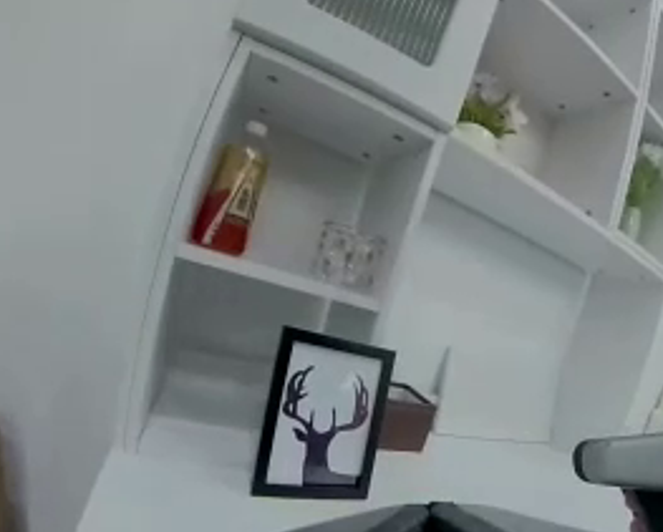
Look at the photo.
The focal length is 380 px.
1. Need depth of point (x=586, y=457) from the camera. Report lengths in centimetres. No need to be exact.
roughly 14cm
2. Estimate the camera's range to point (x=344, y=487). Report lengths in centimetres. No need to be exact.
roughly 44cm
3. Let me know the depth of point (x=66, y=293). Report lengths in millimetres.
roughly 429mm
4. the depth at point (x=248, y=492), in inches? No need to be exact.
roughly 16in
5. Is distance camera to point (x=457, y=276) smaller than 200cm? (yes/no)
yes
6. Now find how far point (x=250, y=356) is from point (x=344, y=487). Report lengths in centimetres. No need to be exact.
roughly 32cm
